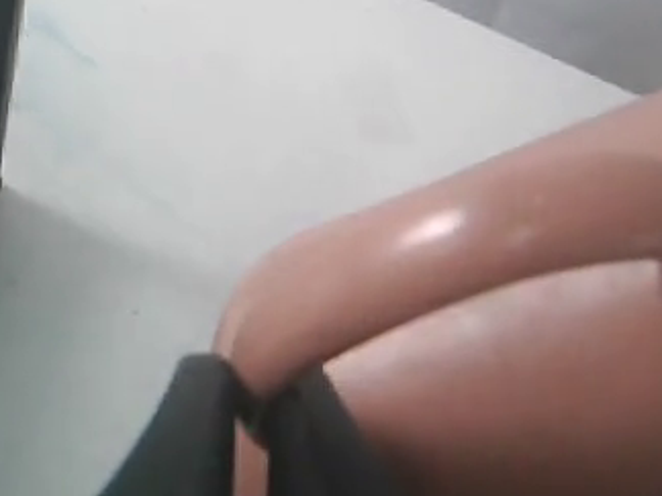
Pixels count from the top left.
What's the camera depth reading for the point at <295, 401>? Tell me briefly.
I'd estimate 105 millimetres.
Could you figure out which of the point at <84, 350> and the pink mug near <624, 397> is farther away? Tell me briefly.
The point at <84, 350> is the farther one.
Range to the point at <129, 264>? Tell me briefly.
Roughly 385 millimetres.
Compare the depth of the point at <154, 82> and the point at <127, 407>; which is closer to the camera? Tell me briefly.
That would be the point at <127, 407>.
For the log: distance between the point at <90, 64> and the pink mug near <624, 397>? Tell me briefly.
approx 377 millimetres
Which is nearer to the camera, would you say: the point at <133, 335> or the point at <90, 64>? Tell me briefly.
That would be the point at <133, 335>.
